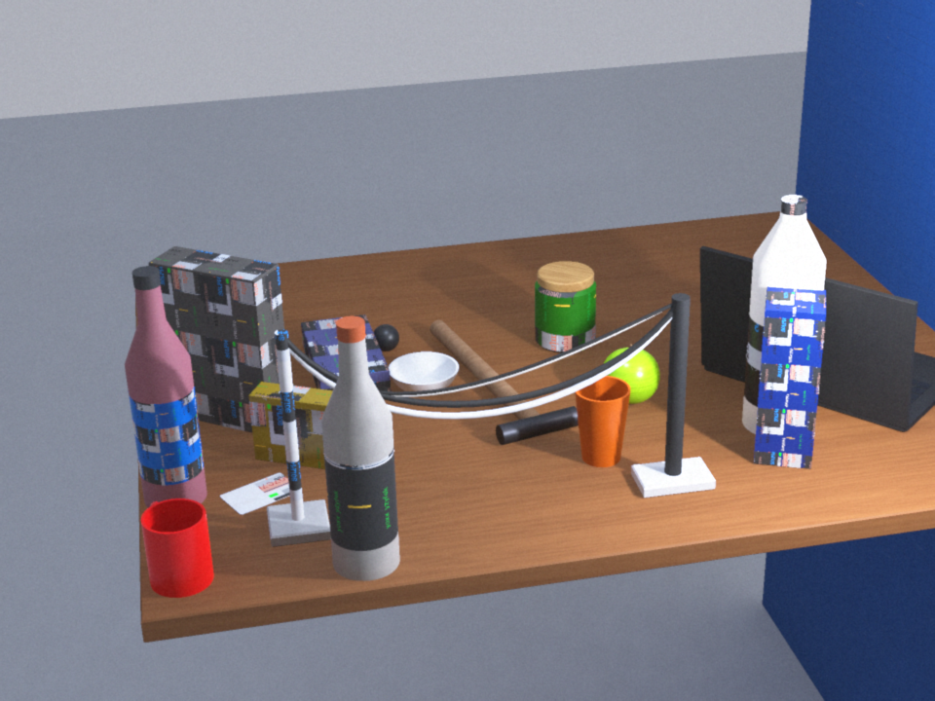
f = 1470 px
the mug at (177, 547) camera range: 1.59 meters.
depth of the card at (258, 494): 1.80 meters.
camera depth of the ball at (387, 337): 2.11 meters.
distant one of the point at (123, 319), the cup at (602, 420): The point at (123, 319).
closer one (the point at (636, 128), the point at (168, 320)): The point at (168, 320).
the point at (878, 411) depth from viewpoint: 1.90 meters.
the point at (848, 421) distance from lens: 1.93 meters.
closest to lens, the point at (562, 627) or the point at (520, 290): The point at (520, 290).
